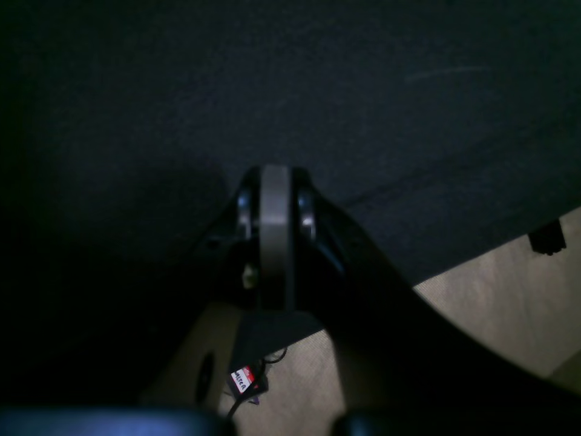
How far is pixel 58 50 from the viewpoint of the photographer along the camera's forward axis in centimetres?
14.3

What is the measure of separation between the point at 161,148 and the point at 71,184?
4.4 centimetres

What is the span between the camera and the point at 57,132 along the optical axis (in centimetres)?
14.7

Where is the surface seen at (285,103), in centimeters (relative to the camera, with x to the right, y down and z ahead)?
(-0.3, -5.7, 16.4)

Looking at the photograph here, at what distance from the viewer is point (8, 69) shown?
14.1 centimetres

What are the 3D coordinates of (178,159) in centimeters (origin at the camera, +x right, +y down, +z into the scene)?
(-5.4, -2.8, 15.8)

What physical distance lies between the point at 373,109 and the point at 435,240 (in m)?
0.079

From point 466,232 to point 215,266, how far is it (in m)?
0.164

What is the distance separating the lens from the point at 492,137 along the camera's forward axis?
0.608ft

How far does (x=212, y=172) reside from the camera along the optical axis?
0.161 m

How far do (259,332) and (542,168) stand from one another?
18.4 centimetres

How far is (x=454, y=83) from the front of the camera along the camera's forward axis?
178 mm

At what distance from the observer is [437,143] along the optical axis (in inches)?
7.09

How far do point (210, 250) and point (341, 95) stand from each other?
0.401ft

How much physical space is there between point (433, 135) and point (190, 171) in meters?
0.128

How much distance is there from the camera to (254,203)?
9.2 centimetres

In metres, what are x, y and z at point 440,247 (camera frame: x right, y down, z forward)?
(0.083, 0.017, 0.186)

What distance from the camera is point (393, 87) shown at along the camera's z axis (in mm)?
173
